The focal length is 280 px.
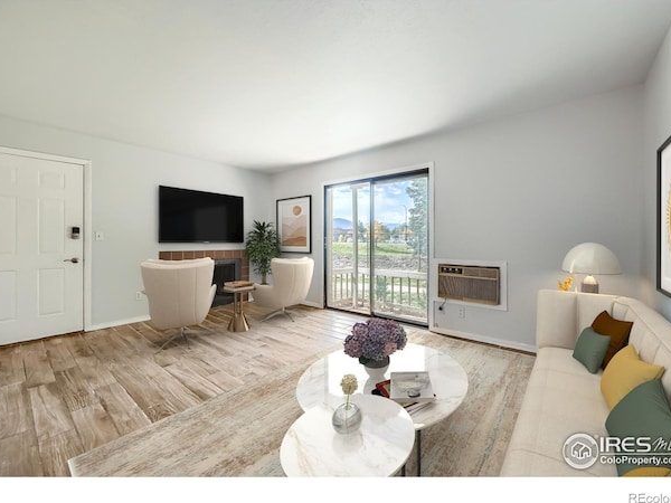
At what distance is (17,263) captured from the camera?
3.23 m

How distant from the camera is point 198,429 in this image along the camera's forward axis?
174cm

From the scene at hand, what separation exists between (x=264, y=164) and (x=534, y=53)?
402 centimetres

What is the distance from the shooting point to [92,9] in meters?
1.66

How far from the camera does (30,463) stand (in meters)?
1.51

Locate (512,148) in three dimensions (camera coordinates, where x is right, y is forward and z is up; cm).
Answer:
(188, 294, 109)

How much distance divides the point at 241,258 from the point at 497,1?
4.85 meters

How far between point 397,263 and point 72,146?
4.40 m

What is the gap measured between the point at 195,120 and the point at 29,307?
2862 mm

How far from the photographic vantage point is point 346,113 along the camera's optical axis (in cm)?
296

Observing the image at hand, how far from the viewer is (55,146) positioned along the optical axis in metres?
3.44

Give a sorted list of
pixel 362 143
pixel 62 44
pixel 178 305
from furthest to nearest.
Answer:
pixel 362 143 → pixel 178 305 → pixel 62 44

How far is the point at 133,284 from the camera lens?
4062mm

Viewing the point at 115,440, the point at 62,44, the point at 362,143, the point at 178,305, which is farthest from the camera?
the point at 362,143

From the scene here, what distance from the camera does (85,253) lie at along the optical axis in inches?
144

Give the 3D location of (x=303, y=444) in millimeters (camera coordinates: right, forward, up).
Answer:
(-114, 1016, -693)

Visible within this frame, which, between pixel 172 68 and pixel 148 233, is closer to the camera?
pixel 172 68

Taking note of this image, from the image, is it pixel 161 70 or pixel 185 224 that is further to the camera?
pixel 185 224

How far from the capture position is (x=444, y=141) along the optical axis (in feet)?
11.2

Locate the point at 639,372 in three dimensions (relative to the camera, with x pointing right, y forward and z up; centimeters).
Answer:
(128, 115, -51)

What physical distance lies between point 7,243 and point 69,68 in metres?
2.22

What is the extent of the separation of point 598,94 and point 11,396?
537 centimetres

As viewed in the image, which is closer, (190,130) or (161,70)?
(161,70)
